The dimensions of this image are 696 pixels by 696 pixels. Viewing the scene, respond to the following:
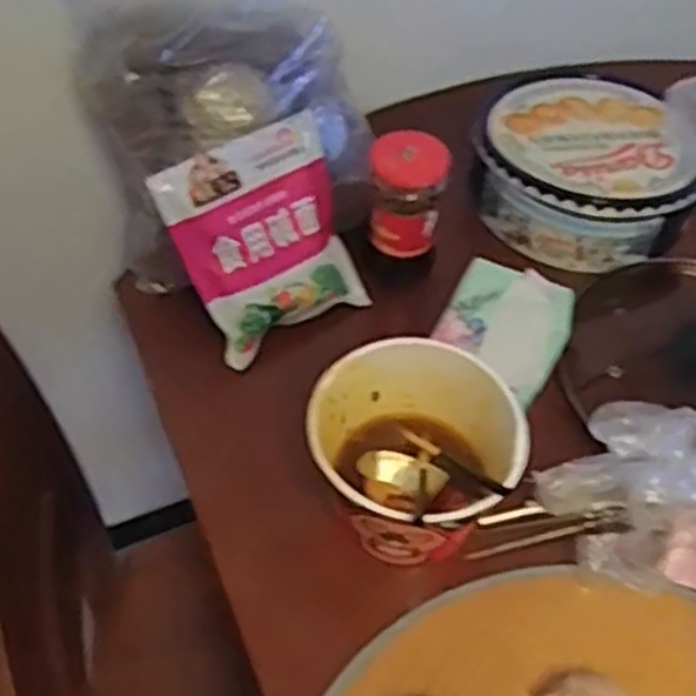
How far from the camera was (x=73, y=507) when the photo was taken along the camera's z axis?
2.849 feet

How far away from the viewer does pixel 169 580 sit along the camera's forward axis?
92.1 cm

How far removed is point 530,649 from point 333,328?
0.32 meters

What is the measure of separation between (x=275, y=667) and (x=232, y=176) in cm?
37.5

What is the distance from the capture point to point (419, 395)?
71.0 centimetres

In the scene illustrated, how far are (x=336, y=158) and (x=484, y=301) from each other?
185 millimetres

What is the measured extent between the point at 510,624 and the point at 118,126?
0.50 metres

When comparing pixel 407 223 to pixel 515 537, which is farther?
pixel 407 223

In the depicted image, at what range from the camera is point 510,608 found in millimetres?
647

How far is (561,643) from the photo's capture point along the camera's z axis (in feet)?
2.08

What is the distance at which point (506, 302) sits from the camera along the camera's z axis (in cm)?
73.6

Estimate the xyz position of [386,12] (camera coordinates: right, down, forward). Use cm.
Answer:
(4.3, -37.5, 100.9)

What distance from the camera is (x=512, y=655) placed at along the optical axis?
2.072 feet

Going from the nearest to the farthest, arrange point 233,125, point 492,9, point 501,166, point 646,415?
1. point 646,415
2. point 233,125
3. point 501,166
4. point 492,9

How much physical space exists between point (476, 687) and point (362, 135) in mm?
471

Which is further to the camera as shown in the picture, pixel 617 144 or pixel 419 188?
pixel 617 144

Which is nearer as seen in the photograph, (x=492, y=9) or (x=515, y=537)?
(x=515, y=537)

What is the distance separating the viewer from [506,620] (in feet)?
2.11

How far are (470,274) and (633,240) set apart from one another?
171 millimetres

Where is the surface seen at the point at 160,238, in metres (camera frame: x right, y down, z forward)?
(-0.160, -0.094, 0.778)

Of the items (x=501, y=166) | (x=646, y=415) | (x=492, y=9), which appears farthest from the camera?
(x=492, y=9)

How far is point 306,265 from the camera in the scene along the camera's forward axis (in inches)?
30.72

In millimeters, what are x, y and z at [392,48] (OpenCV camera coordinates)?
(51, -345, 1042)
